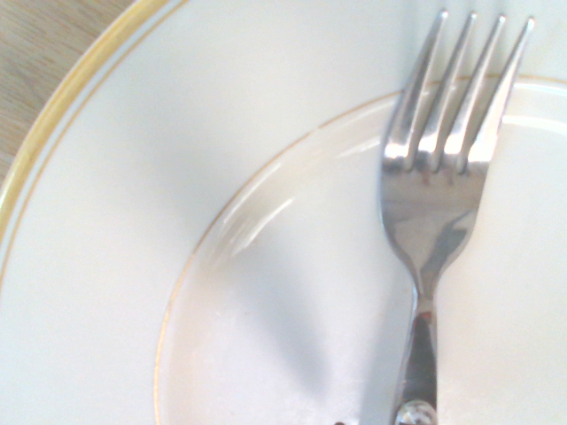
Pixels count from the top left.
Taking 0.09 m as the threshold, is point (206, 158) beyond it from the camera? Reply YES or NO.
YES
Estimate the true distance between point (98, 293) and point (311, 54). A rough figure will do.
0.08 m
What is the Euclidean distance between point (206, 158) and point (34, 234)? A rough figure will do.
0.04 m
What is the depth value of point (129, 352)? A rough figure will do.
0.14 m
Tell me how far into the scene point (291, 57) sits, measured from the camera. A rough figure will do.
0.13 m
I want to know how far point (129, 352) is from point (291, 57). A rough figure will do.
0.08 m
